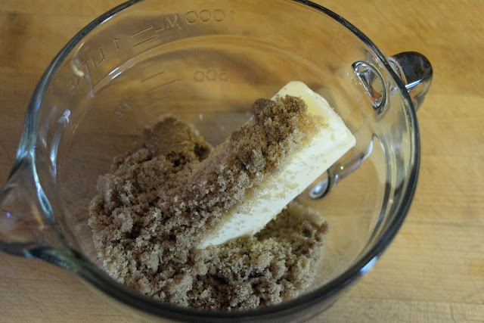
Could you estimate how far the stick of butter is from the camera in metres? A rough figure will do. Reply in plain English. The distance between the lens and the stick of butter is 0.30 meters.
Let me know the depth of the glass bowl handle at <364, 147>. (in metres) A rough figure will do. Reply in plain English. From the lens, the glass bowl handle at <364, 147> is about 0.34 meters away.
